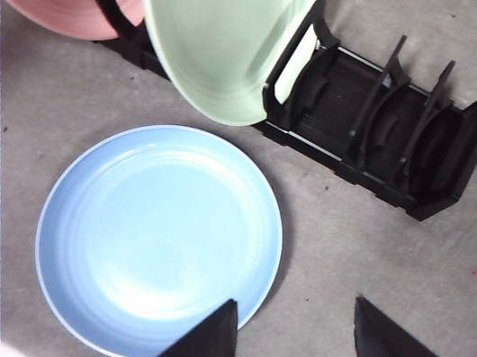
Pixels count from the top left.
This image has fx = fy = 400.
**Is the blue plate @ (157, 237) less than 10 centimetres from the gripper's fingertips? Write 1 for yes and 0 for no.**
0

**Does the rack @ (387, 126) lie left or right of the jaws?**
Right.

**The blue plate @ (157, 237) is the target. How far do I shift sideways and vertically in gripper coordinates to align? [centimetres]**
Left: 12.3 centimetres / down: 7.8 centimetres.

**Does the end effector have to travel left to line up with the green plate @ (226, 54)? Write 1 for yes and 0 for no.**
1

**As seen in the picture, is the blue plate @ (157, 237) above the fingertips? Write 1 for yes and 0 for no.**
1.

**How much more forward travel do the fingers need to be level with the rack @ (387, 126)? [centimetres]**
29.1 centimetres.

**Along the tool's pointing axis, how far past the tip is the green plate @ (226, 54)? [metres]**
0.265 metres.

